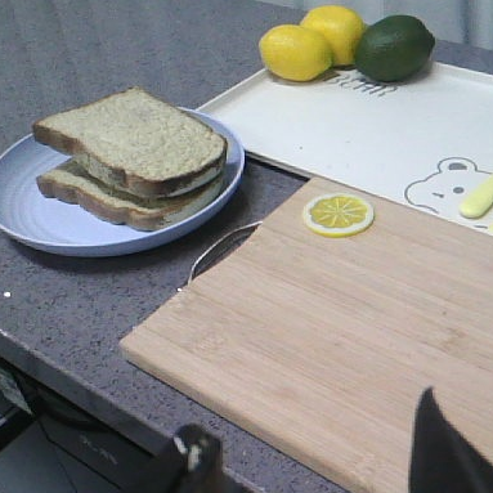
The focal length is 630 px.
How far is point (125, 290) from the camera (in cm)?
48.6
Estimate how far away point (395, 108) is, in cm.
67.4
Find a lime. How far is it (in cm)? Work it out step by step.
Location: (397, 44)
Edges: (364, 33), (425, 64)
Apparent size = √((425 - 364)² + (64 - 33)²) = 68 px
Actual size ≈ 7.4 cm
Distance = focal length · actual size / apparent size = 630 · 7.4 / 68 = 68.6 cm
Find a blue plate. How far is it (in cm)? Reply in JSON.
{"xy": [55, 227], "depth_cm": 54.1}
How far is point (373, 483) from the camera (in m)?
0.341
